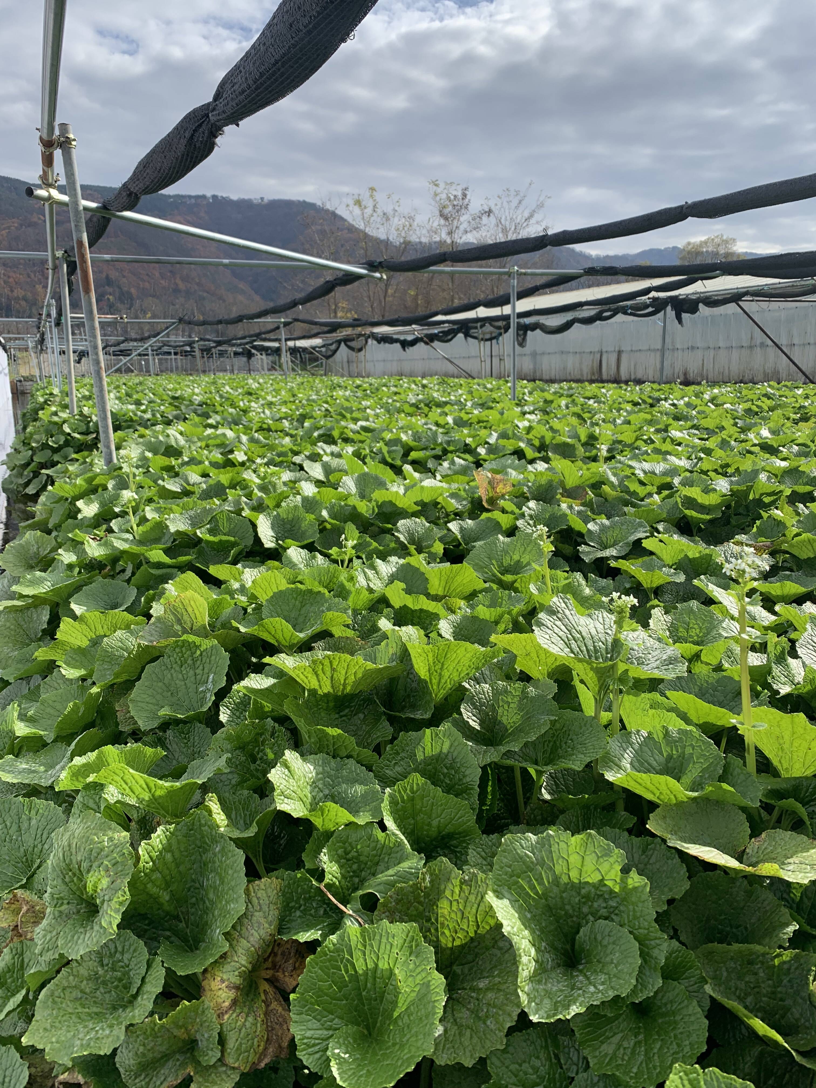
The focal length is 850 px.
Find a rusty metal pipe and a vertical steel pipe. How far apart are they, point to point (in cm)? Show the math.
Rusty metal pipe: at (201, 234), depth: about 416.8 cm
Vertical steel pipe: at (86, 297), depth: about 338.8 cm
Offset across the image: about 59.9 cm
Depth offset = 416.8 - 338.8 = 78.0 cm
Straight-line distance = sqrt(offset across the image^2 + depth offset^2) = sqrt(59.9^2 + 78.0^2) = 98.3 cm
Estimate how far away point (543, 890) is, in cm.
119.6
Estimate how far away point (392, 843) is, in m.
1.259
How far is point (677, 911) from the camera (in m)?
1.242
